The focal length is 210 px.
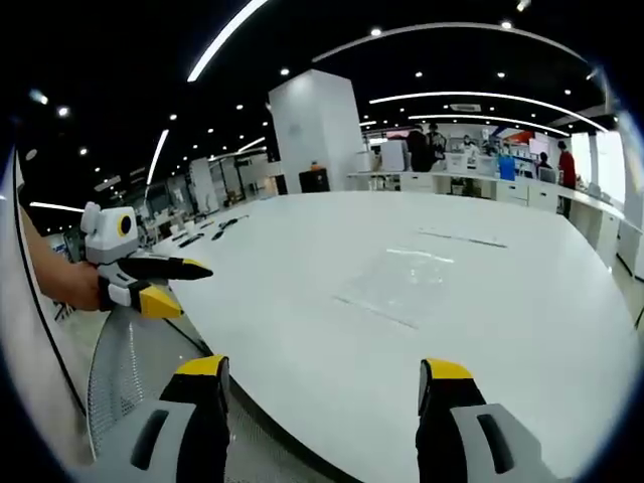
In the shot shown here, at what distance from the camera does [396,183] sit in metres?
2.834

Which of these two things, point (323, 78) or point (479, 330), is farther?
point (323, 78)

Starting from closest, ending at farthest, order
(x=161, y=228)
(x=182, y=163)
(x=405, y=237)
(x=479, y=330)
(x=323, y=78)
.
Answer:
(x=479, y=330)
(x=405, y=237)
(x=323, y=78)
(x=161, y=228)
(x=182, y=163)

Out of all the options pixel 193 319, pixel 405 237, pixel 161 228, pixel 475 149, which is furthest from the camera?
pixel 475 149

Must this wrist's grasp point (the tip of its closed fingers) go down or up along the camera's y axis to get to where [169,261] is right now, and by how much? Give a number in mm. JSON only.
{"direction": "up", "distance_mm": 50}

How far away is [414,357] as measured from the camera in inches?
9.00

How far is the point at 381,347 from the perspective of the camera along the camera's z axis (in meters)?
0.256

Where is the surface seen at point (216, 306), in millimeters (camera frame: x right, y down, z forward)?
(-226, 105, 404)

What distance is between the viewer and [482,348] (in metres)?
0.203

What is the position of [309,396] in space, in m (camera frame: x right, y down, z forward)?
(-0.016, 0.162, 0.207)

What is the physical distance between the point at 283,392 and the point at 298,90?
3693 millimetres

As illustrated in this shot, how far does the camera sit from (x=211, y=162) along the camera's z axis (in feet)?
17.897

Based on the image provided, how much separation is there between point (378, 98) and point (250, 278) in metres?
5.588

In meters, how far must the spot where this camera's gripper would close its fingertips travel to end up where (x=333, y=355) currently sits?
0.152

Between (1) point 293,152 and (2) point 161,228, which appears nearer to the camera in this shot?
(1) point 293,152

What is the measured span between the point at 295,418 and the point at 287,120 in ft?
12.276

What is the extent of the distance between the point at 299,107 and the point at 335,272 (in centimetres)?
333.9

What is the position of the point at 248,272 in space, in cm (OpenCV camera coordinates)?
(-19.5, 4.0, 52.8)

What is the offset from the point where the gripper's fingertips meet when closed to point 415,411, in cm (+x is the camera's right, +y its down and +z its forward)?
(8.5, 10.6, 3.6)

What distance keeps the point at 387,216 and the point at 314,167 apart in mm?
2435

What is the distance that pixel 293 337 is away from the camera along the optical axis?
301 mm

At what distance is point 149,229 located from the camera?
3.909m

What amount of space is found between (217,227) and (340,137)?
106.24 inches

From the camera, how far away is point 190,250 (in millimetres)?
829

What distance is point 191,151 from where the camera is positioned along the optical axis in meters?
4.860

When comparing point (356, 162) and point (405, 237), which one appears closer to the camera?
point (405, 237)

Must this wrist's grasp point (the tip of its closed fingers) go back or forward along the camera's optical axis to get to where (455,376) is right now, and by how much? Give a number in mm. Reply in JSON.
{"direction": "back", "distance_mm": 55}
